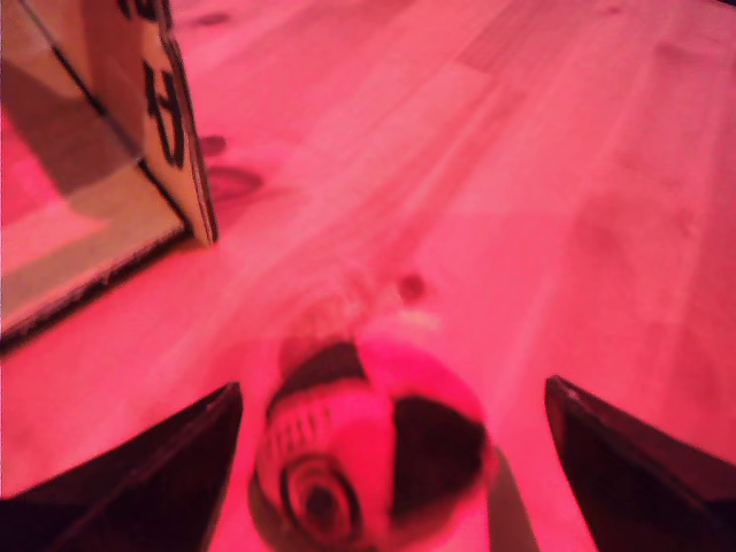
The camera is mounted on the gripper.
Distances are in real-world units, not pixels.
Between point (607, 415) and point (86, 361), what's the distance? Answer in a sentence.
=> The distance is about 5.7 inches.
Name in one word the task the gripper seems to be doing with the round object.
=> Grasping
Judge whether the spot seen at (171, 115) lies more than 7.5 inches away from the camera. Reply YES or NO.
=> NO
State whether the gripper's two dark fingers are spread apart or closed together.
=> The two fingers are spread apart.
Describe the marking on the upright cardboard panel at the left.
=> Bold black lettering
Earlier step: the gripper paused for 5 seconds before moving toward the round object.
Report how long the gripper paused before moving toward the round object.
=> The gripper paused for 5 seconds.
